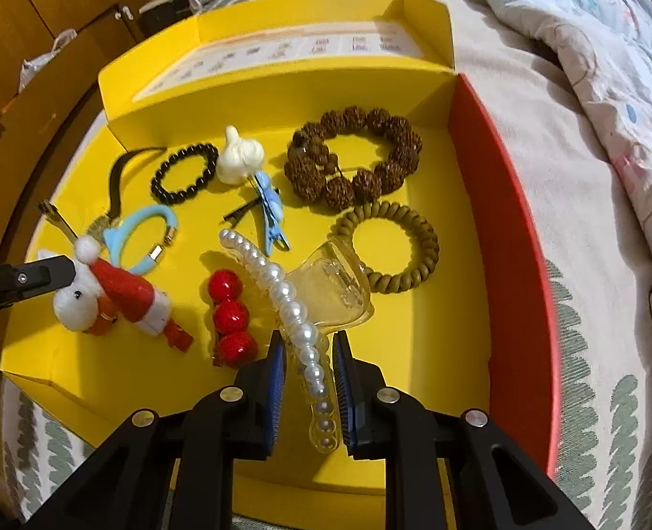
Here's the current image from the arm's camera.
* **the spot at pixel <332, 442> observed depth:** 10.4 cm.
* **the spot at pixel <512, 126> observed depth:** 20.2 cm.
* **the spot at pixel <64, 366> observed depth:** 15.6 cm.
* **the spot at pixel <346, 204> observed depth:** 16.7 cm.
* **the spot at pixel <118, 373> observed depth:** 14.9 cm.
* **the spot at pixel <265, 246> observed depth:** 17.2 cm.
